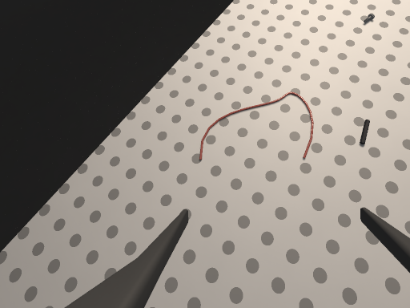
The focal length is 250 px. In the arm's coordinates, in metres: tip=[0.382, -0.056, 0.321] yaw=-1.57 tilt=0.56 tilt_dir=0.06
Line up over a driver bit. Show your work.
Driver bit: pixel (364, 131)
Spot straight below the gripper: (267, 235)
Offset right in the image ~ 0.154 m
Offset up in the image ~ 0.140 m
Image right, in the arm's axes = (cos(yaw), sin(yaw)) = (cos(-1.57), sin(-1.57)) = (0.001, -1.000)
Image up, in the arm's axes = (-sin(yaw), cos(yaw)) = (1.000, 0.001)
Move = offset right * image right + offset up * image up = 0.154 * (0.001, -1.000) + 0.140 * (1.000, 0.001) = (0.140, -0.154) m
Goal = tip + move = (0.382, -0.056) + (0.140, -0.154) = (0.522, -0.210) m
Length of the move = sqrt(0.140**2 + (-0.154)**2) = 0.208 m
Lined up to begin with (within 0.02 m)? 0.208 >= 0.02, so no
